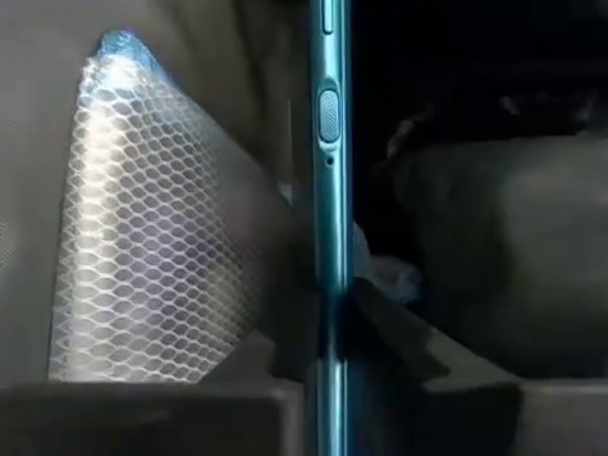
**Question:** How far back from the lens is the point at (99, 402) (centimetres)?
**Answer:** ~3.4 cm

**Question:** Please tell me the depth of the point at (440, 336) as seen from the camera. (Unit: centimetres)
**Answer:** ~7.2 cm

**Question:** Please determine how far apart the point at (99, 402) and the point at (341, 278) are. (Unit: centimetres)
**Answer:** ~6.6 cm

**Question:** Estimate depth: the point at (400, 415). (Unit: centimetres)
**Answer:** ~6.5 cm

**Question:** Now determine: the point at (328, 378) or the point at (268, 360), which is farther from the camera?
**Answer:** the point at (328, 378)

